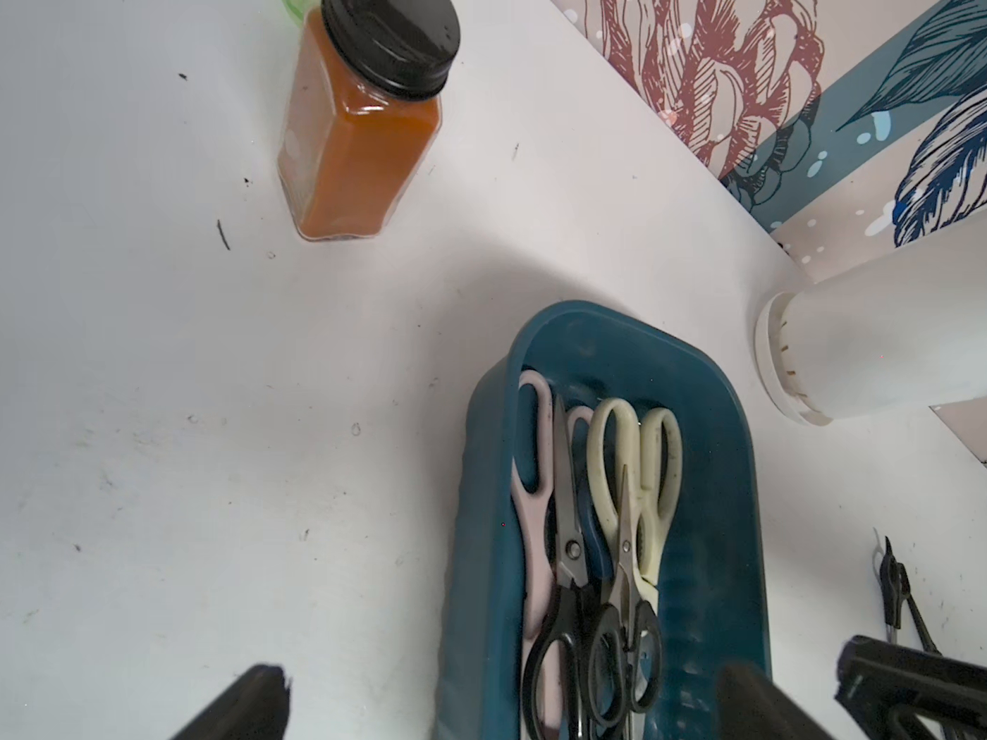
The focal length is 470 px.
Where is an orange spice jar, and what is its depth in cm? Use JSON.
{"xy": [377, 48], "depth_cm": 14.4}
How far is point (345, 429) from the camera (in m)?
0.218
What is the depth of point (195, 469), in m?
0.185
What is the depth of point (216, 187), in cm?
21.1
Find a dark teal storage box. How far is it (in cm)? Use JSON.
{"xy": [603, 356], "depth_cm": 26.2}
